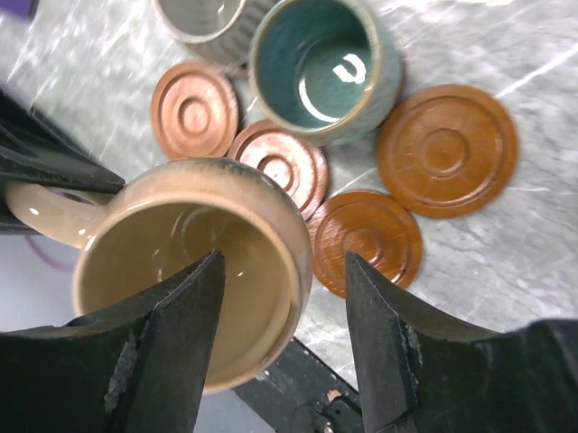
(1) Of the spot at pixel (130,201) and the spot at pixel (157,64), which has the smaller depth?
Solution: Of the spot at pixel (157,64) and the spot at pixel (130,201), the one nearer the lens is the spot at pixel (130,201).
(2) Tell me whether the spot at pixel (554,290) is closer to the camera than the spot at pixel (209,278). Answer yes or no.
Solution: no
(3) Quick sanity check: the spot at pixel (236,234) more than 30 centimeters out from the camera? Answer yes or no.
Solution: no
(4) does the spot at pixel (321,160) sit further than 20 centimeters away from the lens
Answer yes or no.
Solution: yes
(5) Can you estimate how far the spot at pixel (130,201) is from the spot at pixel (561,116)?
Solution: The actual distance between the spot at pixel (561,116) and the spot at pixel (130,201) is close to 30.5 centimeters.
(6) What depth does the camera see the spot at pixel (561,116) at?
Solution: The spot at pixel (561,116) appears at a camera distance of 26.7 centimeters.
